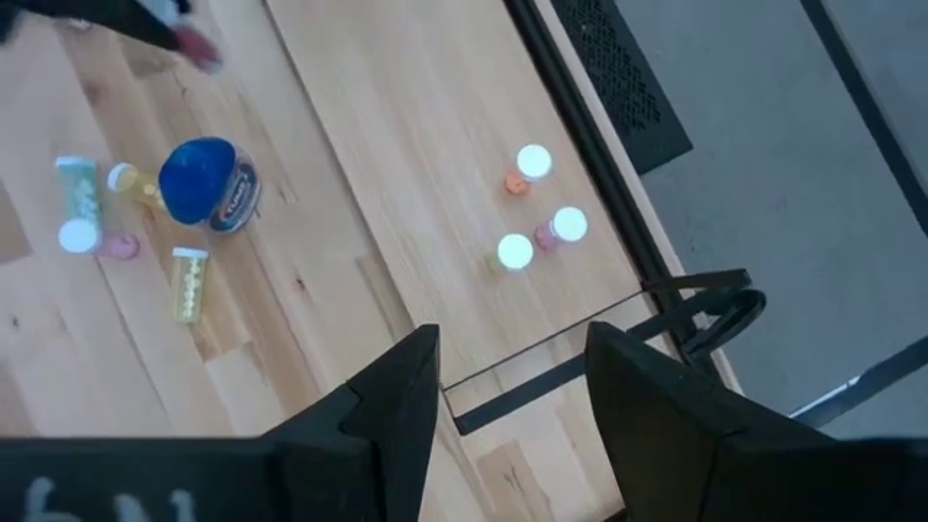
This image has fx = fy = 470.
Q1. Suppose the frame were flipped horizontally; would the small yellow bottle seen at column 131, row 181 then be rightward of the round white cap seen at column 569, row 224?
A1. Yes.

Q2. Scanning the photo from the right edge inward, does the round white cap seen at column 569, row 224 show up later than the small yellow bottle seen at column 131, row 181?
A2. No.

